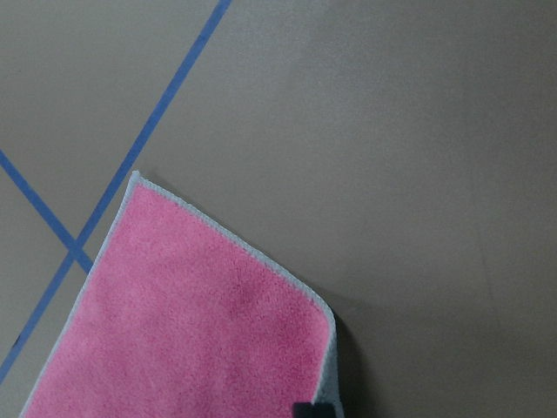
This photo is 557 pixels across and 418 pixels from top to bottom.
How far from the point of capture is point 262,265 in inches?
9.16

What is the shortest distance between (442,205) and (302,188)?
76 millimetres

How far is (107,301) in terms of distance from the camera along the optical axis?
0.917 feet

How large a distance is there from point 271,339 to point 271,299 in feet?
0.070

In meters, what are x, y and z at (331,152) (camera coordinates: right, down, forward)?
(0.030, -0.031, 0.227)

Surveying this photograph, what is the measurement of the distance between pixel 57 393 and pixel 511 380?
295mm

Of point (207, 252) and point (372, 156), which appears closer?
point (372, 156)

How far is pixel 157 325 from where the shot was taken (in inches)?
10.06

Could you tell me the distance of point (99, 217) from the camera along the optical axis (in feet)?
0.991

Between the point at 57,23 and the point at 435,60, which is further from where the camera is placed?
the point at 57,23

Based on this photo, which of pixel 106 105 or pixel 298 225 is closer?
pixel 298 225

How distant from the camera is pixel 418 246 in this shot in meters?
0.199

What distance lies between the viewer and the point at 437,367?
7.37 inches

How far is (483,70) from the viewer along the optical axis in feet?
0.647

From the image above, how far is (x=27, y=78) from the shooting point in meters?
0.373

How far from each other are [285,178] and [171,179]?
0.283 ft

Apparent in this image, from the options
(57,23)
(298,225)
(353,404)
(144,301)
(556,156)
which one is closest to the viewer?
(556,156)

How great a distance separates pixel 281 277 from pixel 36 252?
22.7 cm

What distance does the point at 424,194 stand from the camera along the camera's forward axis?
0.660 ft

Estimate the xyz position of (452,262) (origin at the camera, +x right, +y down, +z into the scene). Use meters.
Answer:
(0.083, 0.026, 0.191)

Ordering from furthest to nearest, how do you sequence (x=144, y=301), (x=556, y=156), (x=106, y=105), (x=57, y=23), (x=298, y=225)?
(x=57, y=23) → (x=106, y=105) → (x=144, y=301) → (x=298, y=225) → (x=556, y=156)

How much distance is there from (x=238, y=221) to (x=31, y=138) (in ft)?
0.772

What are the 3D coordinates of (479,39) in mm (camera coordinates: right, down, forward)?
(100, -84, 200)
